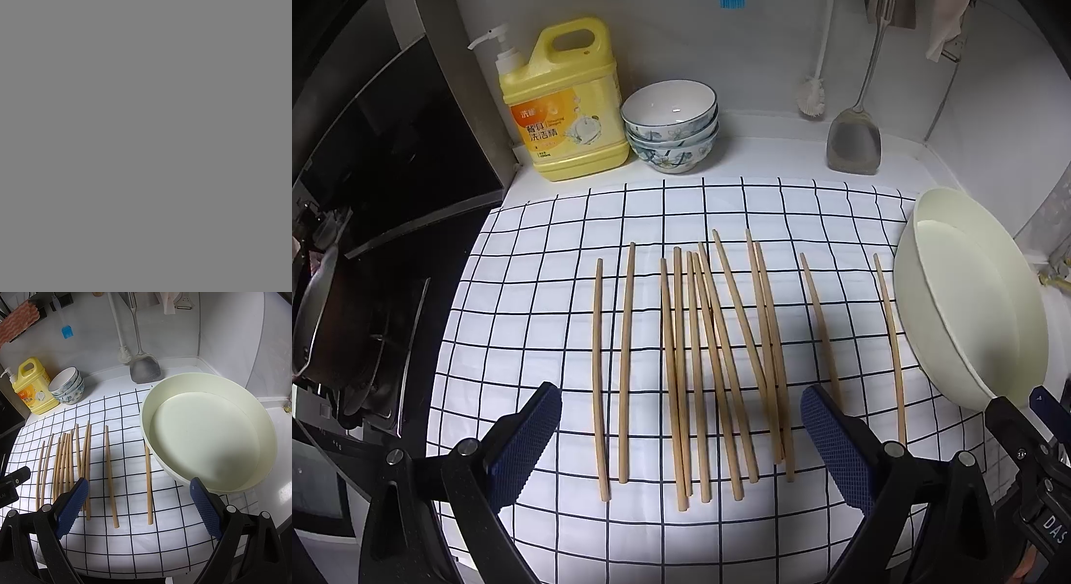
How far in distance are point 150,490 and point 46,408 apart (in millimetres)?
471

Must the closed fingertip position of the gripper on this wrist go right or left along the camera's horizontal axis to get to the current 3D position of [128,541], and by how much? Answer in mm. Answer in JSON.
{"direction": "left", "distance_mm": 23}

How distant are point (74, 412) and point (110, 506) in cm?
29.7

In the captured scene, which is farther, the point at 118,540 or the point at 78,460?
the point at 78,460

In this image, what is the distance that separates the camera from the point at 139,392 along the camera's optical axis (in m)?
0.379

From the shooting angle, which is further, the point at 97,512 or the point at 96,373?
the point at 96,373

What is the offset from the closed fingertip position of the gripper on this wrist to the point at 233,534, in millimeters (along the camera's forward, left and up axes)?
(-79, -52, -6)

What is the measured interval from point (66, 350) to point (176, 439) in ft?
1.474

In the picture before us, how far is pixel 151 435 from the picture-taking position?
280 millimetres

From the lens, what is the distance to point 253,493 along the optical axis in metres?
0.208

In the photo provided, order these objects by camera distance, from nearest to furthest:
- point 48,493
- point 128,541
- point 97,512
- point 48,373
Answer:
point 128,541
point 97,512
point 48,493
point 48,373

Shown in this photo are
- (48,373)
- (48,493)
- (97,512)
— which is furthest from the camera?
(48,373)

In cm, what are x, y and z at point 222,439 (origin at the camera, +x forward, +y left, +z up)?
(26.2, -16.2, 0.0)

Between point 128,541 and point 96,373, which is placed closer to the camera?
point 128,541

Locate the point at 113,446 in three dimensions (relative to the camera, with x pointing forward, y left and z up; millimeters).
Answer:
(307, 72, -20)

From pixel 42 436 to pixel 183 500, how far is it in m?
0.444

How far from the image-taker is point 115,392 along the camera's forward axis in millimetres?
423

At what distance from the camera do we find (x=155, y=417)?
0.308 metres

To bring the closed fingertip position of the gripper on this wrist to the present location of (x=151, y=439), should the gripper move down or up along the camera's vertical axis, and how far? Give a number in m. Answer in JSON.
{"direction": "up", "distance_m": 0.041}

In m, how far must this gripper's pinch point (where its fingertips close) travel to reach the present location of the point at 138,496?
0.132

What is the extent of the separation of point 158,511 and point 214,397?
31.1 centimetres

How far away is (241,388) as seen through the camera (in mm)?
270

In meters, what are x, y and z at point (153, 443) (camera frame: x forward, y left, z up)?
(0.266, -0.014, -0.011)

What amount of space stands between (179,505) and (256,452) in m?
0.208

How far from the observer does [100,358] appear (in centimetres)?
40.5

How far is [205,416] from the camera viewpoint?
298 millimetres

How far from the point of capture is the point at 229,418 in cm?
28.8
